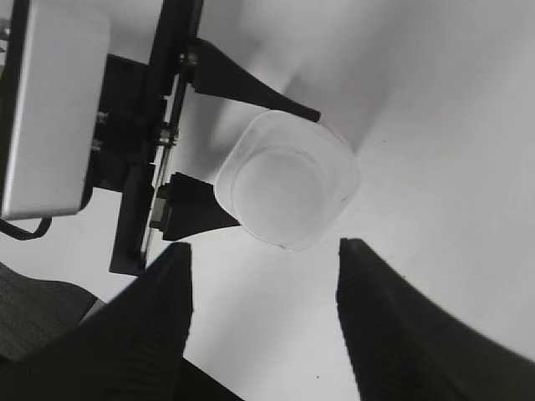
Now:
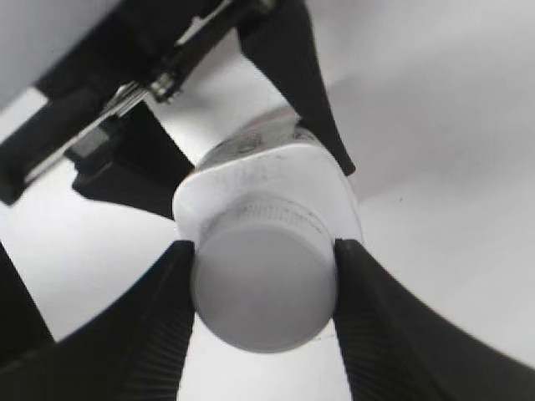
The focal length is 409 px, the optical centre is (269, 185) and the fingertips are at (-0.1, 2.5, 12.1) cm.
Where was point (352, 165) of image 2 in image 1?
[316, 112]
